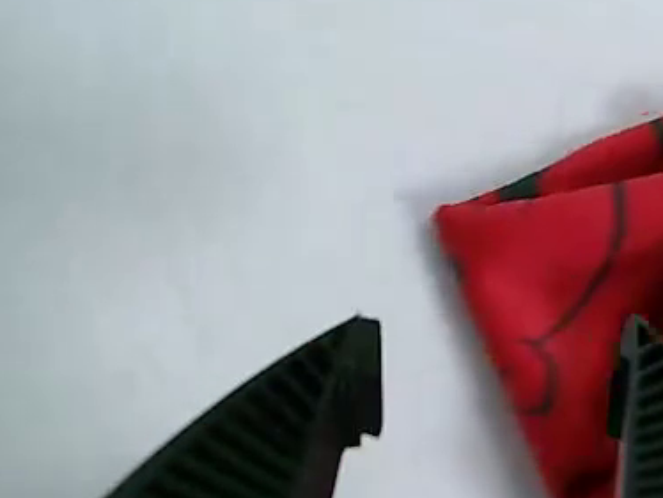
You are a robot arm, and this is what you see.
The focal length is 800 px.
[INFO] point x=596, y=415 distance from lens: 23.2 centimetres
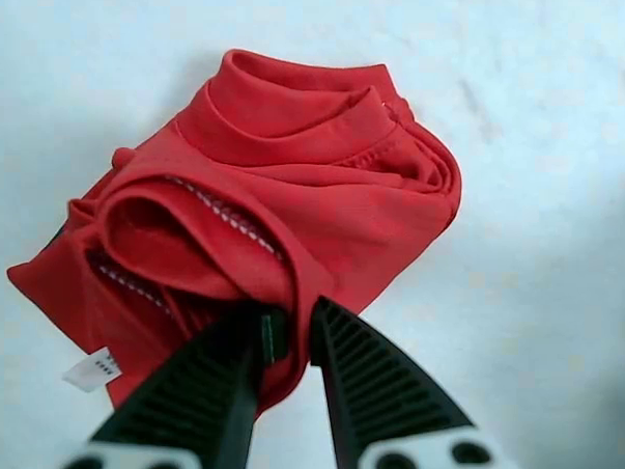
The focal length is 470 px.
[INFO] point x=443, y=43 distance from lens: 18.0 centimetres
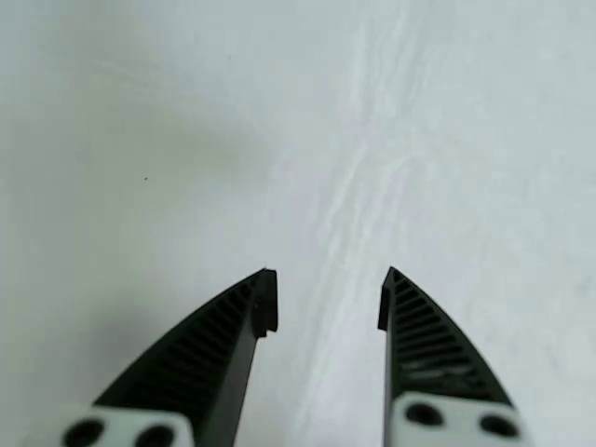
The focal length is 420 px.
[INFO] point x=445, y=180 distance from lens: 21.0 centimetres
